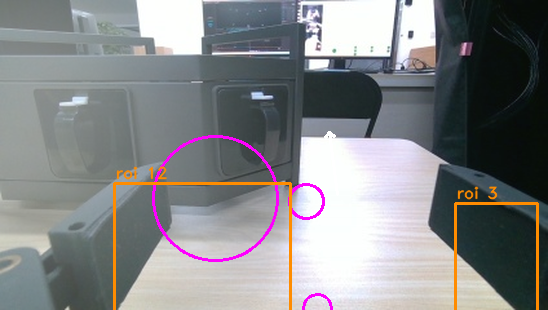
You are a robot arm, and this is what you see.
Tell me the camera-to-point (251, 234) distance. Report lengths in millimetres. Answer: 207 millimetres
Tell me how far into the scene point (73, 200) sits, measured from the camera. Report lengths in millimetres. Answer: 236 millimetres
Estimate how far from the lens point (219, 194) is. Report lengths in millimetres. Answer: 228 millimetres
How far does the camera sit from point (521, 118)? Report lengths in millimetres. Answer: 1133 millimetres
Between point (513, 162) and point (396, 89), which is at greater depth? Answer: Point (396, 89)
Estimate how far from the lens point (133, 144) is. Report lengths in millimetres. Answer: 215 millimetres
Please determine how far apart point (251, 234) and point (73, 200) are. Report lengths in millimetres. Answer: 158 millimetres
